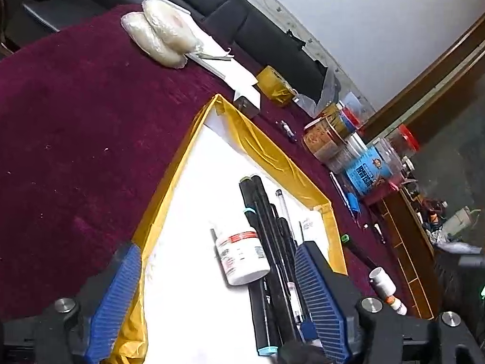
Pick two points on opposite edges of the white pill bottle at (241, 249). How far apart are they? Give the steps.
Actual span ≈ 3.4 cm
Opposite edges: (218, 257), (261, 243)
Span in pixels = sqrt((261 - 218)^2 + (257 - 243)^2) = 45 px
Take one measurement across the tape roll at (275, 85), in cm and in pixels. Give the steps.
Actual span ≈ 10.8 cm
Opposite edges: (259, 72), (290, 102)
Span in pixels = sqrt((290 - 259)^2 + (102 - 72)^2) = 43 px
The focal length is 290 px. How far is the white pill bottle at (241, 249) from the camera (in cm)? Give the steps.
Depth = focal length * actual span / span in pixels = 290 * 3.4 / 45 = 21.9 cm
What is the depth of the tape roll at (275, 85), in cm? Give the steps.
Depth = focal length * actual span / span in pixels = 290 * 10.8 / 43 = 72.8 cm
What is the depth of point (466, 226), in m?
1.06
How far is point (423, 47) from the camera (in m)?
1.60
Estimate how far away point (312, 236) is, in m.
0.34
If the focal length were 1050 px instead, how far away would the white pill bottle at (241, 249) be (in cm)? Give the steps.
Depth = focal length * actual span / span in pixels = 1050 * 3.4 / 45 = 79.3 cm
